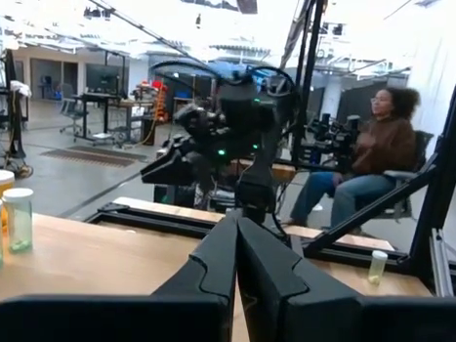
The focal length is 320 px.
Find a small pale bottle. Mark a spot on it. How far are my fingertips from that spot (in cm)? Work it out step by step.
Where the fingertips would meet: pixel (241, 233), depth ≈ 11.0 cm
Small pale bottle: pixel (18, 195), depth ≈ 30.8 cm
Ahead = object depth − fingertip depth = 30.8 − 11.0 = 19.8 cm
Right of the fingertips ≈ -20.0 cm
Down from the fingertips ≈ -0.2 cm
Total distance = √(ahead² + right² + down²) = √(19.8² + (-20.0)² + (-0.2)²) = 28.1 cm
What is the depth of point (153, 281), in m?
0.301
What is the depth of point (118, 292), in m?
0.280
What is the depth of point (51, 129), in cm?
554.6
